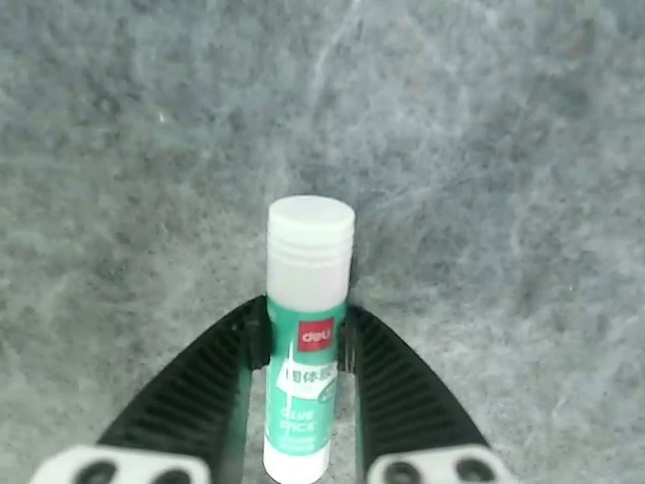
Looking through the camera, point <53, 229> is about 12.1 cm away.
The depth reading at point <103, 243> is 12.2 cm.
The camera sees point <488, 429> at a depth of 14.1 cm.
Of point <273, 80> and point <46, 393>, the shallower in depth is point <273, 80>.
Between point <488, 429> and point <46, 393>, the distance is 13.6 cm.
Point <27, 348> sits 13.5 cm from the camera.
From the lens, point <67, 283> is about 12.6 cm away.
